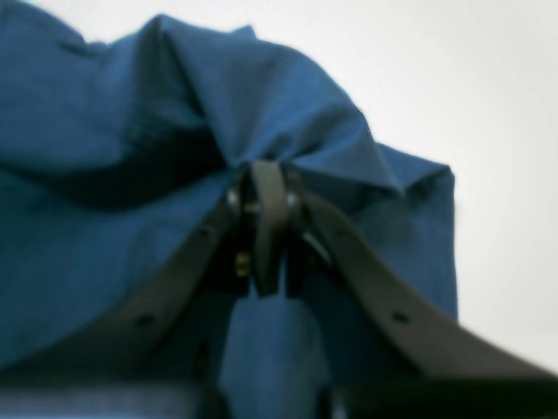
**Question:** How much farther off is the point at [466, 273] than the point at [317, 274]?
1) 3.9 cm
2) 7.1 cm
3) 13.1 cm
4) 2.1 cm
**Answer:** 2

**Question:** how far away is the point at [428, 142] from the camera in this shot
1) 10.5 cm
2) 17.3 cm
3) 6.5 cm
**Answer:** 2

**Question:** The point at [513, 387] and the point at [478, 247]: which of them is farther from the lens?
1) the point at [478, 247]
2) the point at [513, 387]
**Answer:** 1

**Question:** i need the depth for the point at [477, 121]
1) 8.4 cm
2) 17.6 cm
3) 2.0 cm
4) 4.1 cm
**Answer:** 2

